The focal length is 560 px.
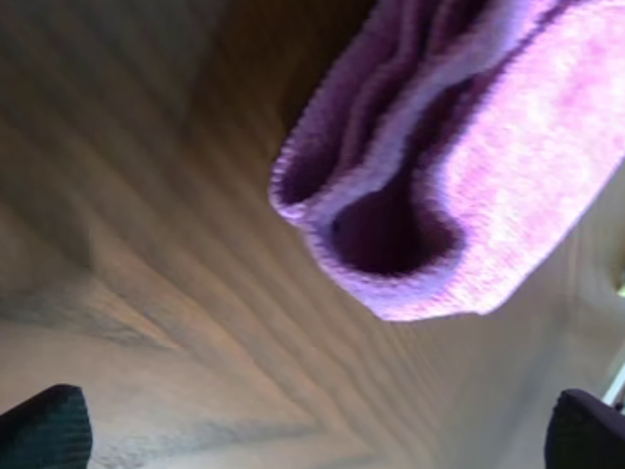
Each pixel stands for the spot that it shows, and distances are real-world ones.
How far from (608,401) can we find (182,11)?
1336 millimetres

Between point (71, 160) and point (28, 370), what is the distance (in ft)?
0.16

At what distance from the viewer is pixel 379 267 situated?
122mm

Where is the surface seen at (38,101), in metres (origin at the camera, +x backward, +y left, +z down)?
(-0.095, 0.047, -0.023)

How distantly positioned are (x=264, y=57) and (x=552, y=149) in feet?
0.30

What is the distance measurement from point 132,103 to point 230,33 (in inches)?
1.02

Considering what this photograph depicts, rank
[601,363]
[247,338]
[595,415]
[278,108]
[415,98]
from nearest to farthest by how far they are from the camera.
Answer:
[595,415], [415,98], [278,108], [247,338], [601,363]

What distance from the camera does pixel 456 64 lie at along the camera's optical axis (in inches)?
4.35

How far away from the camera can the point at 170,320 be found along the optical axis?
0.14 m

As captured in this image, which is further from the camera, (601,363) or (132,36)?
(601,363)

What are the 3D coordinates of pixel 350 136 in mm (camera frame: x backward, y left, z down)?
(-133, -9, -24)

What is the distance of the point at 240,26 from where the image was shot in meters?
0.12

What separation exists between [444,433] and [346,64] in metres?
0.31

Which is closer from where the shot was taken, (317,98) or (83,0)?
(83,0)

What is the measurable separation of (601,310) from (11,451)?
0.66m

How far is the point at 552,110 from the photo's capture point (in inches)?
6.03

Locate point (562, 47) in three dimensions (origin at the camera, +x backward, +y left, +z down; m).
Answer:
(-0.130, -0.059, -0.045)

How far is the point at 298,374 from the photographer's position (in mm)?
202

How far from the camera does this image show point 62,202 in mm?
107

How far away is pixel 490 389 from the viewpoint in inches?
16.44

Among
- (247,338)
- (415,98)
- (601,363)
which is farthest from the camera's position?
(601,363)

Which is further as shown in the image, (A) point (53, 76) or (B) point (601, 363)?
(B) point (601, 363)

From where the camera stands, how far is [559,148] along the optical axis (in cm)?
16.7
